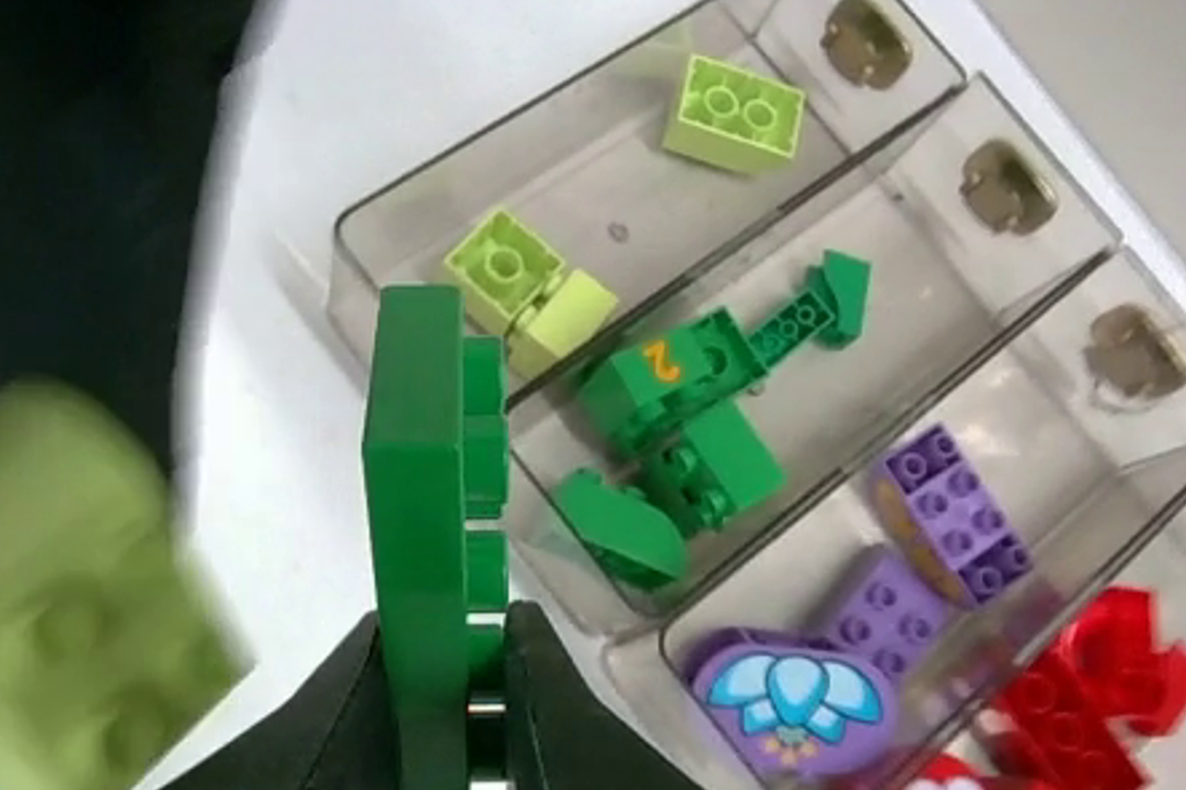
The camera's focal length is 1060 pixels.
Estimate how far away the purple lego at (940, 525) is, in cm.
39.6
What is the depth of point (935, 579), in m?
0.38
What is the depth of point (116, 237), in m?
0.12
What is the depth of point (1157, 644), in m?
0.41
